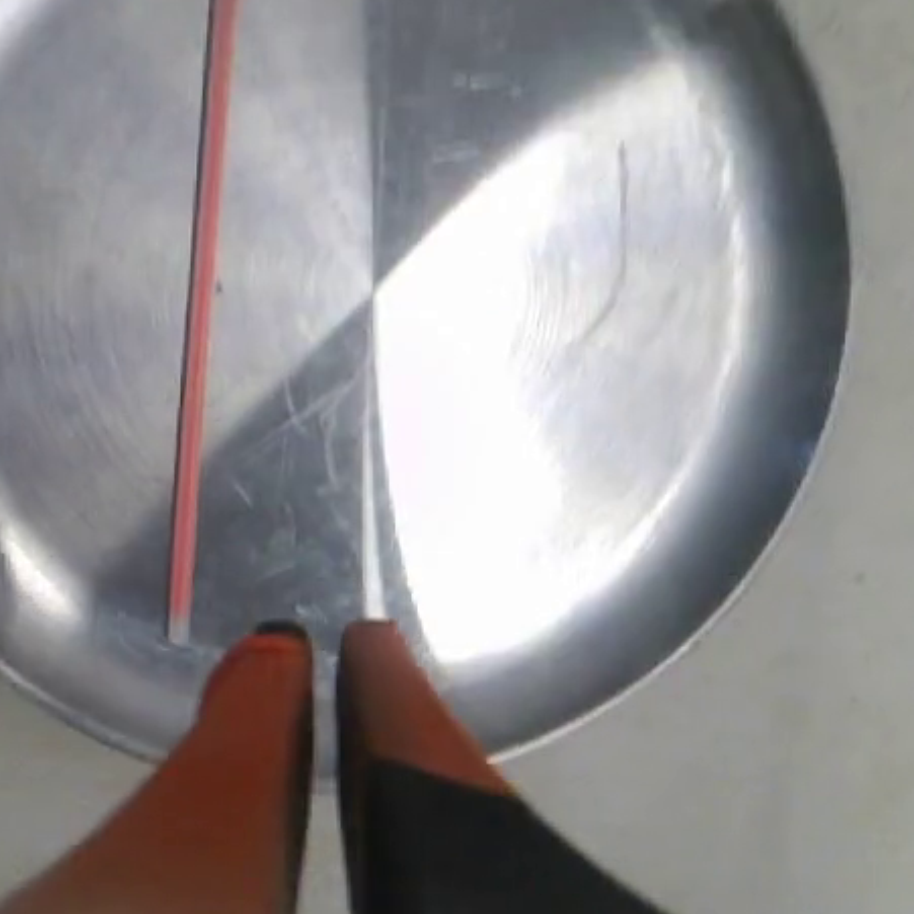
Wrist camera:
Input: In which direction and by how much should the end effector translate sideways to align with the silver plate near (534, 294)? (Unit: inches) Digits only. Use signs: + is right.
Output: 2
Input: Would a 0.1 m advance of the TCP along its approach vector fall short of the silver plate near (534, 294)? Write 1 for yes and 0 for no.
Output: 1
